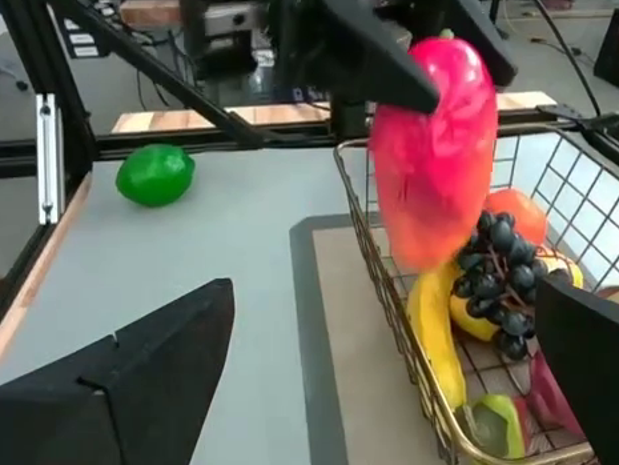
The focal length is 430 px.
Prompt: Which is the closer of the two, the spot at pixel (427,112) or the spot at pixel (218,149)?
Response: Pretty sure it's the spot at pixel (427,112).

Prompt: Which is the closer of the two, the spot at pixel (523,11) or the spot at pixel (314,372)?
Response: Pretty sure it's the spot at pixel (314,372).

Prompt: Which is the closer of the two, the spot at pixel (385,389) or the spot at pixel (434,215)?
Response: Pretty sure it's the spot at pixel (434,215).

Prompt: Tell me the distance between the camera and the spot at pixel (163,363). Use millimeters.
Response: The camera is 76 millimeters from the spot at pixel (163,363).

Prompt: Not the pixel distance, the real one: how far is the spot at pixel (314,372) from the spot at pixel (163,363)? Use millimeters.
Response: It's about 281 millimeters.

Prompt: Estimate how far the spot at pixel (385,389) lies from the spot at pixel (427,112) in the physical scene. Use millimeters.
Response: Looks like 226 millimeters.

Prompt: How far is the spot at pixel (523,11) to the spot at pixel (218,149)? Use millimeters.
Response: Around 5295 millimeters, point to point.

